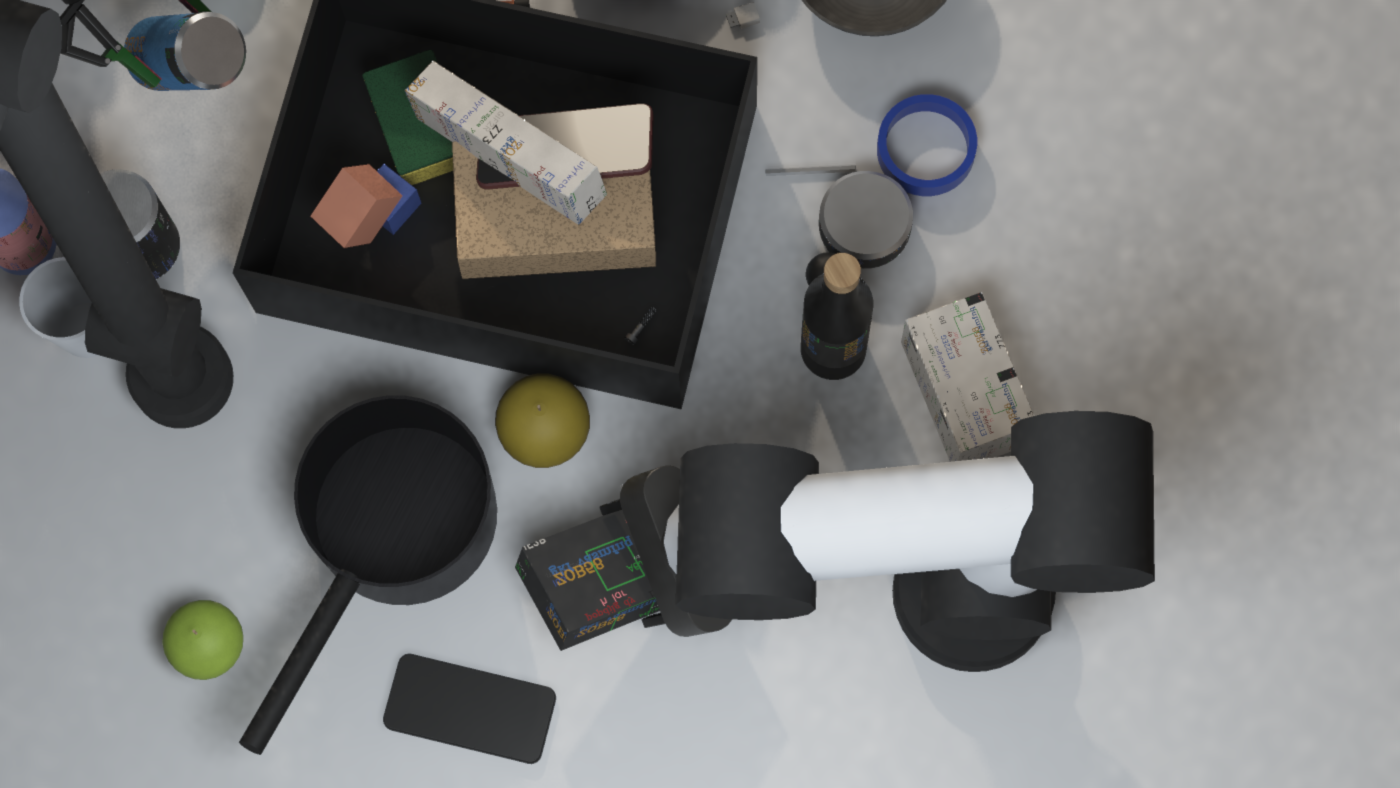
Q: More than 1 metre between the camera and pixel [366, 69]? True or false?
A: True.
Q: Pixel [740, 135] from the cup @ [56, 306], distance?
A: Approx. 0.64 metres.
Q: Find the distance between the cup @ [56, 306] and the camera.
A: Approx. 2.49 metres.
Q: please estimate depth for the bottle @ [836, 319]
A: Approx. 2.34 metres.
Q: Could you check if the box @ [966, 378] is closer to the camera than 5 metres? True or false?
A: True.
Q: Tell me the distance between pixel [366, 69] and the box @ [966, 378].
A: Approx. 0.64 metres.
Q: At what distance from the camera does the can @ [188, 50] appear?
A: Approx. 2.34 metres.
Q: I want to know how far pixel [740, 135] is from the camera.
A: Approx. 2.45 metres.
